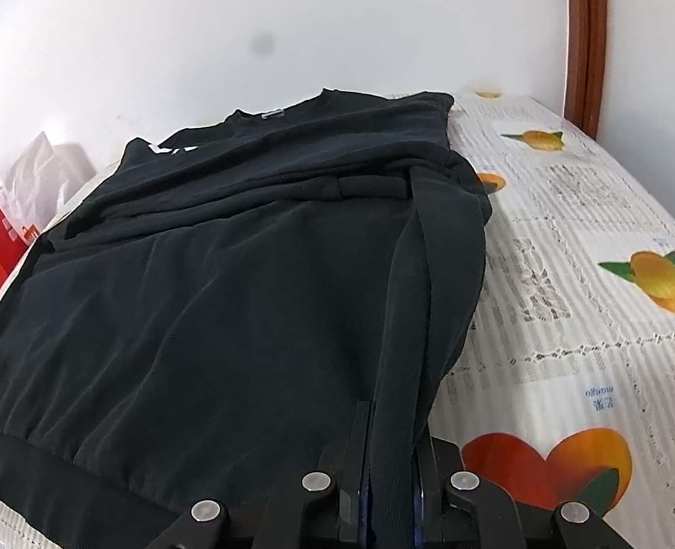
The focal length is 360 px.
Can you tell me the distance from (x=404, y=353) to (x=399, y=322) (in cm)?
1.8

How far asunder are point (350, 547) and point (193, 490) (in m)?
0.11

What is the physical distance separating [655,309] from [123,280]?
392mm

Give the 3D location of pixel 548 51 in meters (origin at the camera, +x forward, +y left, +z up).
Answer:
(0.486, -0.362, 0.433)

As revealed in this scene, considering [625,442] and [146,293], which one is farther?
[146,293]

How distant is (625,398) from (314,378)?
15.8cm

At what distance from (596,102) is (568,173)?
1.178 feet

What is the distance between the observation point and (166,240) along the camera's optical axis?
0.28 m

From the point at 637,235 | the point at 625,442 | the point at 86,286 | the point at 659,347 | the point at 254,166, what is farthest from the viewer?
the point at 254,166

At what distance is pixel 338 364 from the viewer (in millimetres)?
165

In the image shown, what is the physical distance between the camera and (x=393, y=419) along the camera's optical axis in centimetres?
10.3

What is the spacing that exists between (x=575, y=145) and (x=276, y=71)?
1.662 feet

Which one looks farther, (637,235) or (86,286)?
(86,286)

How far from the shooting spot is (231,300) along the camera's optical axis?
0.686 ft

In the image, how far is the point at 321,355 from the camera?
0.17 meters

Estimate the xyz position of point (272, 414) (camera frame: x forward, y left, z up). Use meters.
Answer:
(0.154, 0.031, -0.063)

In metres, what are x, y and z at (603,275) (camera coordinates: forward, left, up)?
(0.191, -0.175, 0.004)

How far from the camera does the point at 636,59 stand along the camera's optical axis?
12.91 inches

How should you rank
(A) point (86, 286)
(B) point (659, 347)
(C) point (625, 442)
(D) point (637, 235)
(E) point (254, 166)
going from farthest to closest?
(E) point (254, 166), (A) point (86, 286), (D) point (637, 235), (B) point (659, 347), (C) point (625, 442)

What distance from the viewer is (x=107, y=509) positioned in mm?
129

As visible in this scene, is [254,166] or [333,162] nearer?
[333,162]

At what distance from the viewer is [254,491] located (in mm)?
128

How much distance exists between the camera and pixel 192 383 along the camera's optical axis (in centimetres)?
17.3
